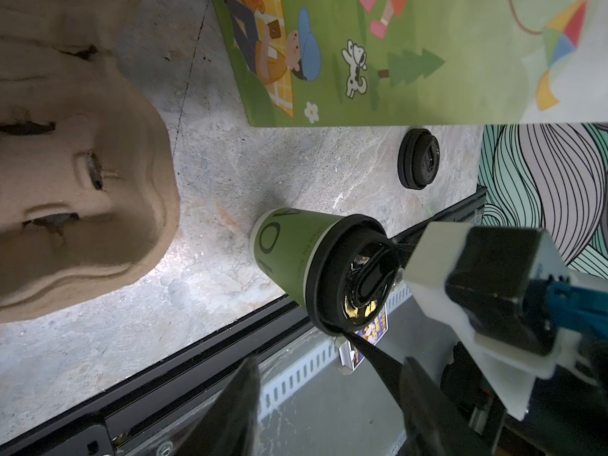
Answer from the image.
Q: On a round trip from its current spot to the loose black lid seen at [417, 158] and back, does the gripper's outbound leg head left in the camera view?
A: No.
Q: Suppose a robot labels objects in order along a horizontal pass, and the loose black lid seen at [417, 158] gets an earlier label than the pulp cup carrier seen at [41, 146]. Did it start at the left or right?
A: Right.
Q: If the gripper slid straight sideways into the pulp cup carrier seen at [41, 146], which side of the pulp cup carrier seen at [41, 146], as the camera sees it, would not take the hit, right or left?
A: Left.
Q: To make the green takeout coffee cup seen at [296, 247] as far from the camera as the pulp cup carrier seen at [41, 146], which way would the green takeout coffee cup seen at [296, 247] need to move, away from the camera or toward the camera?
A: Toward the camera.
Q: After exchanging the positions of the green takeout coffee cup seen at [296, 247] and the loose black lid seen at [417, 158], would the camera see the loose black lid seen at [417, 158] as the nearer of the two?
A: Yes.
